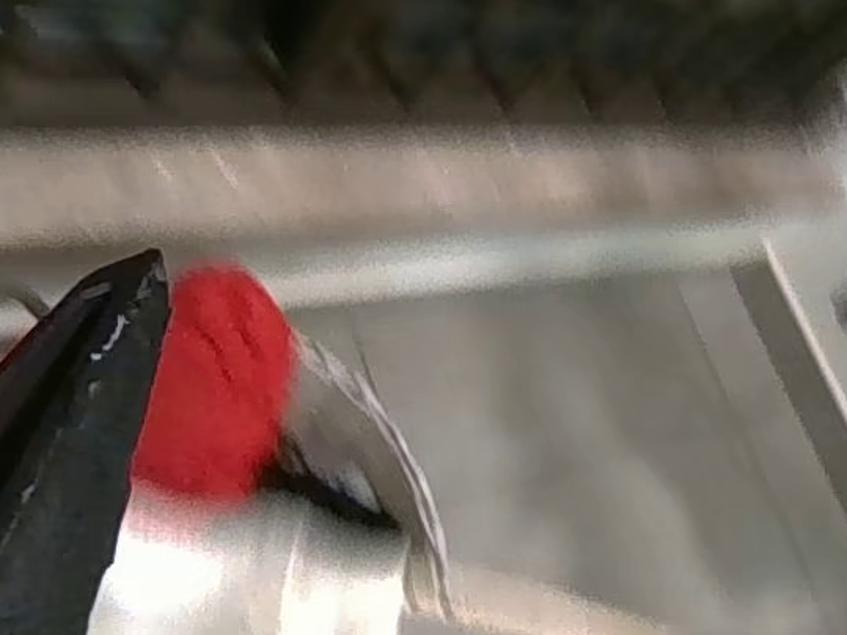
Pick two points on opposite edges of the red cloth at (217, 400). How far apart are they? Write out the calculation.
Actual span ≈ 16.5 cm
Edges: (197, 495), (245, 272)
Apparent span = √((245 − 197)² + (495 − 272)²) = 228 px
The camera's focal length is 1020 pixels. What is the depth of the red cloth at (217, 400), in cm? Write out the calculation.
Distance from the camera = focal length × actual span / apparent span = 1020 × 16.5 / 228 = 73.8 cm
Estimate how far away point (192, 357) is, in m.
0.71
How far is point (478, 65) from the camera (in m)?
1.02
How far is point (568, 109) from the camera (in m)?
1.11
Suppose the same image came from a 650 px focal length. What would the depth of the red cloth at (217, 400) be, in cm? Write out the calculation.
Distance from the camera = focal length × actual span / apparent span = 650 × 16.5 / 228 = 47.0 cm
